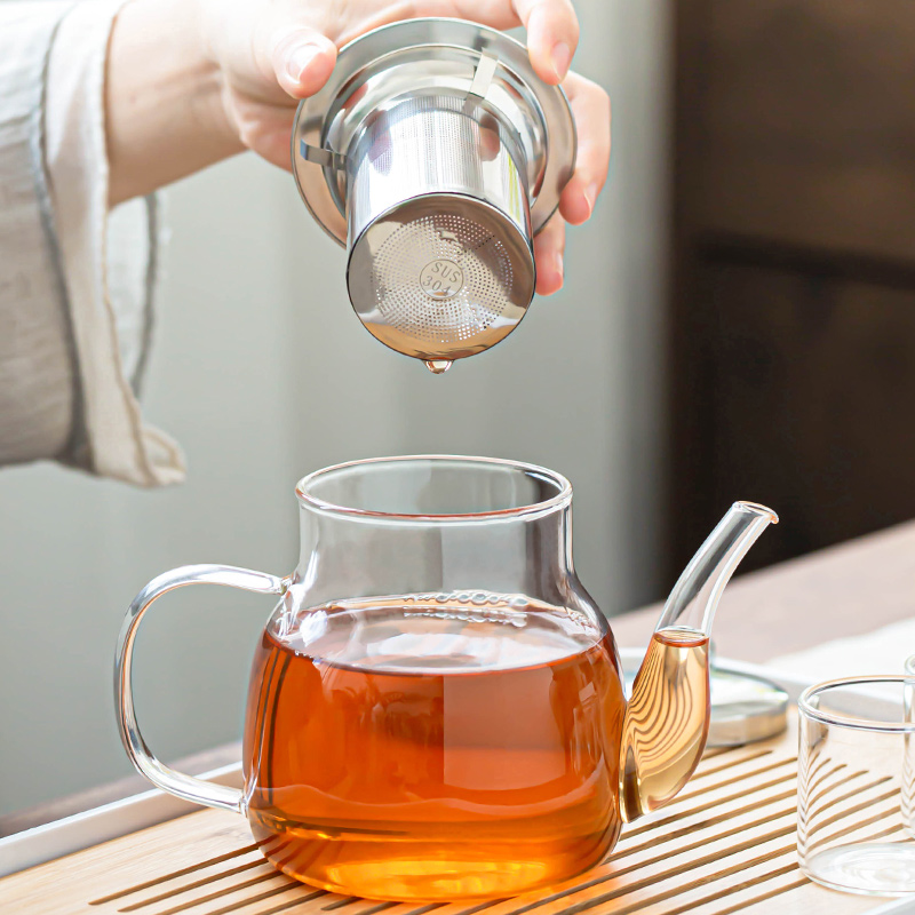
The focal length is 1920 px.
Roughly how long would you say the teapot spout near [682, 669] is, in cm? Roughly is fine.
9 centimeters
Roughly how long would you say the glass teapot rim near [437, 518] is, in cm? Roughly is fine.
7 centimeters
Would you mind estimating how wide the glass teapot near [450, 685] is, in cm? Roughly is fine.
15 centimeters
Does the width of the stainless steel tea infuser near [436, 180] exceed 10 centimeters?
nope
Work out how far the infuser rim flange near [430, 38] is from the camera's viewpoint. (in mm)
526 millimeters
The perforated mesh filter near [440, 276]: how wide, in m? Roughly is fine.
0.05 meters
